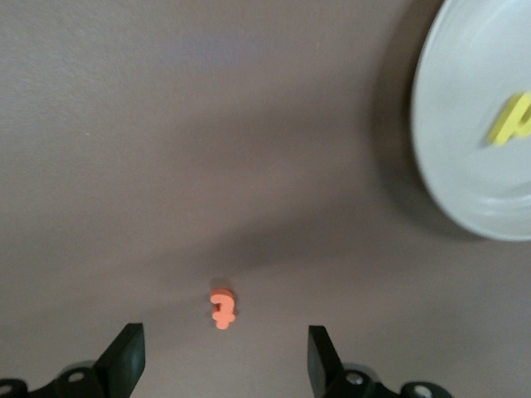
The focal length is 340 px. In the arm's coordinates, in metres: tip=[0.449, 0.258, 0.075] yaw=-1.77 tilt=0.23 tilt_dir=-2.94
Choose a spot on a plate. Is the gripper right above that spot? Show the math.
Plate: pixel (473, 72)
Going straight down, the gripper lands at: (222, 259)
Gap right in the image: about 0.160 m
Gap up in the image: about 0.122 m
Image right, in the arm's axes = (cos(yaw), sin(yaw)) = (cos(-1.77), sin(-1.77)) = (-0.198, -0.980)
Image up, in the arm's axes = (-sin(yaw), cos(yaw)) = (0.980, -0.198)
Move = gap right * image right + gap up * image up = 0.160 * (-0.198, -0.980) + 0.122 * (0.980, -0.198) = (0.088, -0.181) m
Target = tip + move = (0.449, 0.258) + (0.088, -0.181) = (0.537, 0.077) m
Distance to move = sqrt(0.088^2 + (-0.181)^2) = 0.201 m
Lined up (within 0.02 m)? 0.201 >= 0.02, so no
